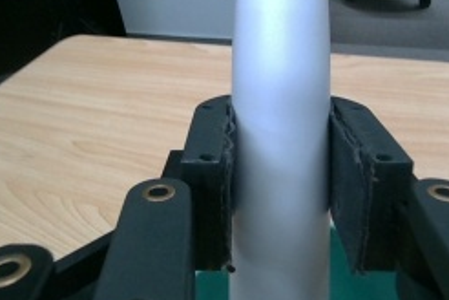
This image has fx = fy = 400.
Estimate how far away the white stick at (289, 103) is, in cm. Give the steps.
Actual span ~ 2.3 cm
Endpoints: (234, 103), (329, 104)
Span in pixels = sqrt((329 - 234)**2 + (104 - 103)**2) = 95 px
Distance = focal length * actual span / span in pixels = 400 * 2.3 / 95 = 9.7 cm
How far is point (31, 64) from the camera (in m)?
0.473
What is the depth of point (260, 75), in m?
0.092
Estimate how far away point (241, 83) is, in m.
0.095
